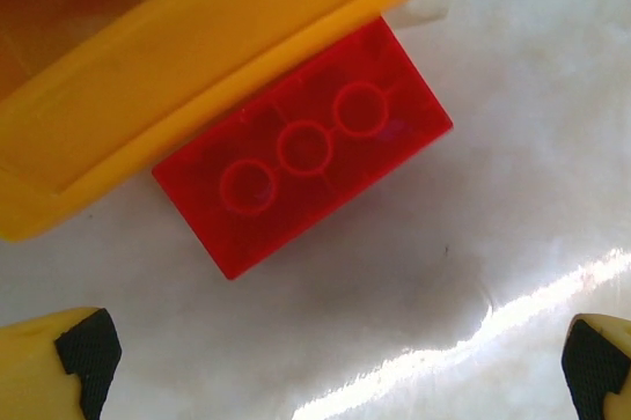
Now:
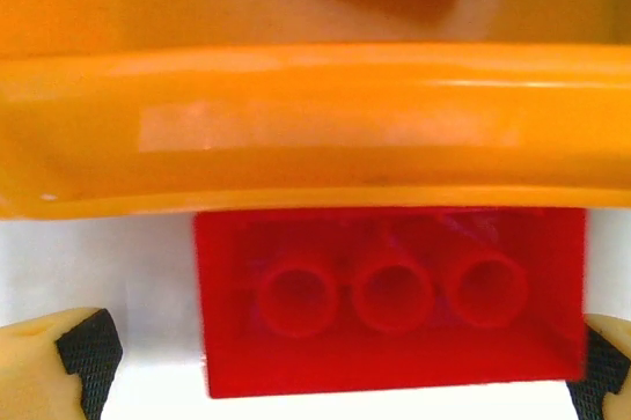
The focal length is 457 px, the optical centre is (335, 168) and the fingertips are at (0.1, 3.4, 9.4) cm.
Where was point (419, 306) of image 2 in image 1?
[326, 143]
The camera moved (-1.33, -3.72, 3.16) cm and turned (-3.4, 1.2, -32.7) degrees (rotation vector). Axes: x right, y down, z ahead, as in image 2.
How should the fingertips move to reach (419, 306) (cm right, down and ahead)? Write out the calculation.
In image 1: (326, 143)
Lens distortion: small
Corrected for the turn = (326, 143) rotated by (3.4, -1.2, 32.7) degrees = (339, 114)
Parallax in y = 114 - 306 = -192 px
Pixels from centre = 114 - 168 = -54 px
Depth = (focal length * move down - pixels from centre * move ahead) / parallax = (457 * (-3.72) - (-54) * 3.16) / (-192) = (-1700.04 - (-170.64)) / (-192) = -1529.4 / (-192) = 8.0 cm
Right of the camera = (x - centre x) * depth / focal length = (419 - 335) * 8.0 / 457 = 1.5 cm
Down from the camera = (y - centre y) * depth / focal length = (306 - 168) * 8.0 / 457 = 2.4 cm
Offset = (right, down, depth) - fingertips = (1.5, 2.4, 8.0) - (0.1, 3.4, 9.4) = (1.4, -1.0, -1.4) cm
Between the fingers? maybe
